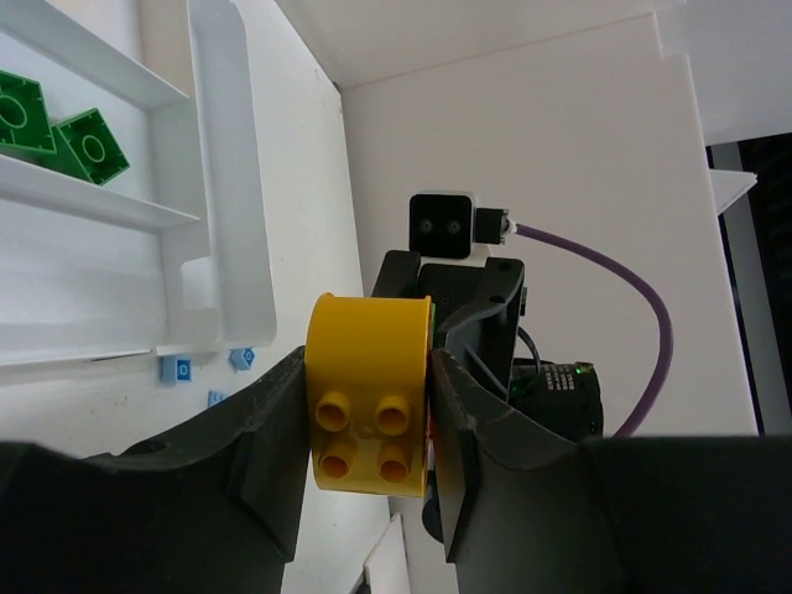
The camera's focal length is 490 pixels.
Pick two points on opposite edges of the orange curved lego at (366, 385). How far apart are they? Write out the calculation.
True size ~ 5.7 cm
Endpoints: (362, 493), (370, 297)
Apparent size = sqrt((370 - 362)**2 + (493 - 297)**2) = 196 px
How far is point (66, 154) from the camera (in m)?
0.221
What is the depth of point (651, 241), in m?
0.719
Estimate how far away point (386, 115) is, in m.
0.821
